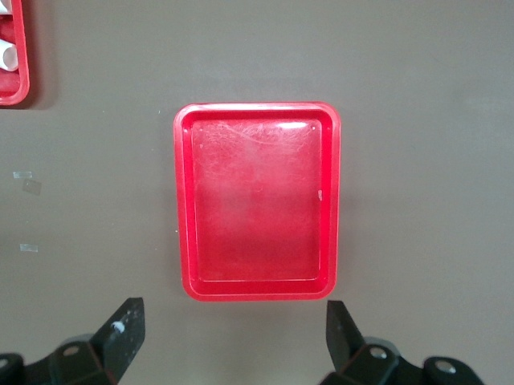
(1) The tray seen at x=258, y=164 less wide than 10 cm?
A. Yes B. No
Solution: B.
